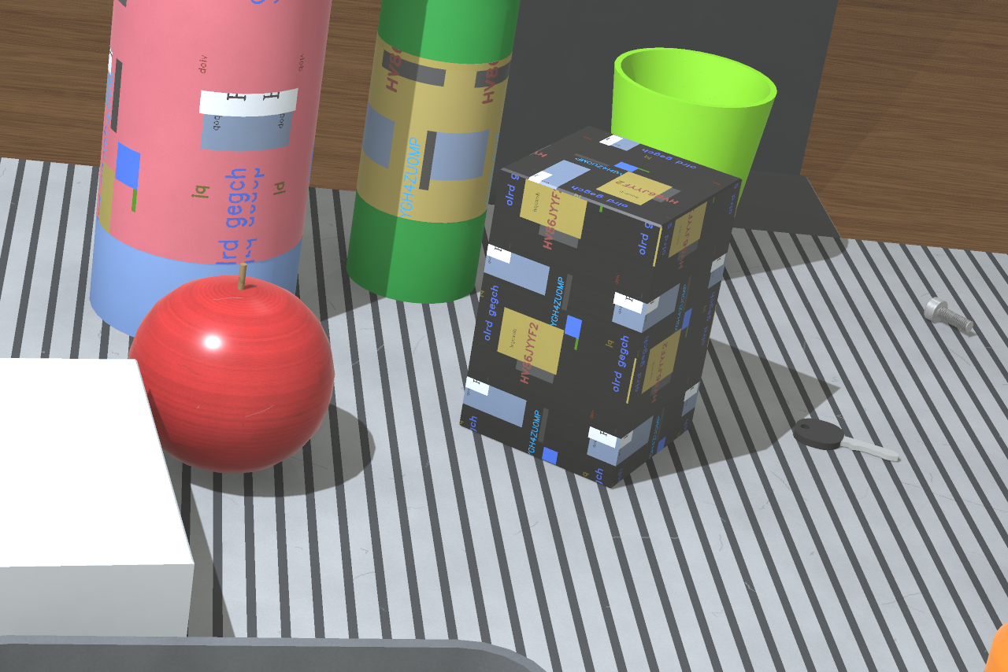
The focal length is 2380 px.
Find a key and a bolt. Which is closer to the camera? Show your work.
Key: pixel (835, 438), depth ≈ 100.5 cm
Bolt: pixel (941, 312), depth ≈ 113.2 cm
Comparison: 100.5 < 113.2
Closer to the camera: key
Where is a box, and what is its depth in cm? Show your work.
Pixel: (598, 302)
Opposite edges: (560, 466), (628, 139)
Size in pixels = √((628 − 560)² + (466 − 139)²) = 334 px
Real size ≈ 13.6 cm
Depth = focal length × real size ÷ size in pixels = 2380 × 13.6 ÷ 334 = 96.9 cm
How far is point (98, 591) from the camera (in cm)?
74.4
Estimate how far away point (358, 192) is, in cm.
107.0
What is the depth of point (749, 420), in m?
1.01
